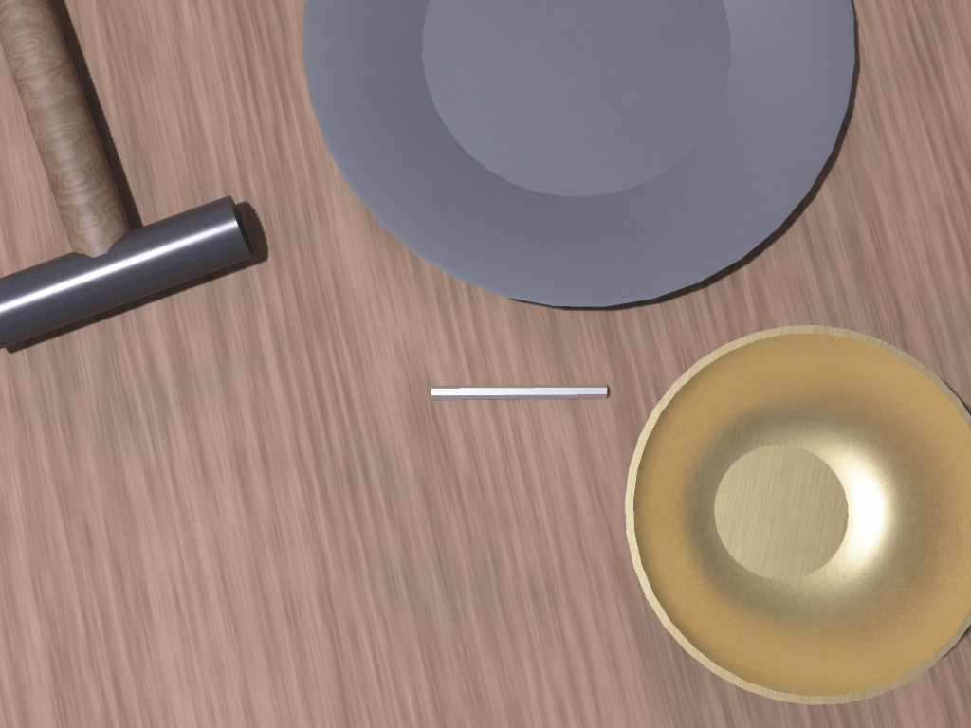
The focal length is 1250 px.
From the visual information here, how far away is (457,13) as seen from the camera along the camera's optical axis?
528 mm

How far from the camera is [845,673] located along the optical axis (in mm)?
465

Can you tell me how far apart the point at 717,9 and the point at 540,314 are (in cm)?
15.1

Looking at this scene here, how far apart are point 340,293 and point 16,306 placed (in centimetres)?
12.7

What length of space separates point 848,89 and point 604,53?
3.99 inches

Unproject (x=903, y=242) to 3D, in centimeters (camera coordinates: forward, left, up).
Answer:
(52.2, -17.5, 5.1)

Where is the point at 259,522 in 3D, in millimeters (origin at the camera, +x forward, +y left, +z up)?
(506, 92, -64)

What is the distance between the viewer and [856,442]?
19.81 inches

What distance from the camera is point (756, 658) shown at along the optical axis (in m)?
0.47

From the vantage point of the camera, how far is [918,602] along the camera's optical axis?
0.48m

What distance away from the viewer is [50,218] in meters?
0.52

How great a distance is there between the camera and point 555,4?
0.53 meters

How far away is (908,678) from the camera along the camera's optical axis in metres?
0.45

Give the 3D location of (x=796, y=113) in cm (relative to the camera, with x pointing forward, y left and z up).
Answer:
(51.5, -12.8, 10.4)

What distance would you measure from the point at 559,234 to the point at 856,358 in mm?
127

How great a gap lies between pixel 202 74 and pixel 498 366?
17.7 cm

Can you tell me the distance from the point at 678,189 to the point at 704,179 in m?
0.01

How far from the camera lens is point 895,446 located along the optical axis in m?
0.49
